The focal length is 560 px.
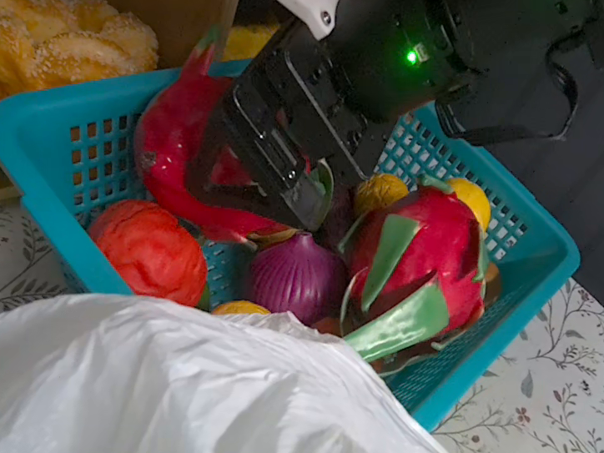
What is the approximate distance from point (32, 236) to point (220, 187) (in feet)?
0.545

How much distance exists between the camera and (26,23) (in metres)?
0.416

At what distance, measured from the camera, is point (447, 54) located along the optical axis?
0.234 m

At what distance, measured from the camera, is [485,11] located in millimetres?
220

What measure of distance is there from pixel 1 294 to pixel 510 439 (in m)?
0.379

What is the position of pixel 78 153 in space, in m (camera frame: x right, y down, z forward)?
(-0.126, -0.036, 0.342)

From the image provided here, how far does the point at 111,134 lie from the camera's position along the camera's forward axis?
0.355 metres

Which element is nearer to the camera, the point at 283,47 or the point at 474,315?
the point at 283,47

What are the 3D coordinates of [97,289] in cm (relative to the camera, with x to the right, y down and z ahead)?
(-9.0, 2.8, 25.8)

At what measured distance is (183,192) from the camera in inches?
12.52

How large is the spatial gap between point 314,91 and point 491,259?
29.8cm

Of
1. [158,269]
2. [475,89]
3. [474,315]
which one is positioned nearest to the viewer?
[475,89]

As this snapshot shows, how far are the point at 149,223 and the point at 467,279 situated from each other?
196 millimetres

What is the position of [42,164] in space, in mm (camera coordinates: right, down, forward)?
(-139, -28, 324)

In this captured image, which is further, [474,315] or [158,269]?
[474,315]

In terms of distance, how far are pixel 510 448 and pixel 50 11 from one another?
0.453 m

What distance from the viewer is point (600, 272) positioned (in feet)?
2.140

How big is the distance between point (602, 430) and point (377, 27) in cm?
41.4

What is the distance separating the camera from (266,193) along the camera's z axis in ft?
0.867

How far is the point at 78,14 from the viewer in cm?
43.8

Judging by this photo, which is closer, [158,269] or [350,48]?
[350,48]

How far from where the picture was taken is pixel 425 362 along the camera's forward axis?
1.140ft

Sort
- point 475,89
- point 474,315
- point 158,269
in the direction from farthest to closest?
1. point 474,315
2. point 158,269
3. point 475,89
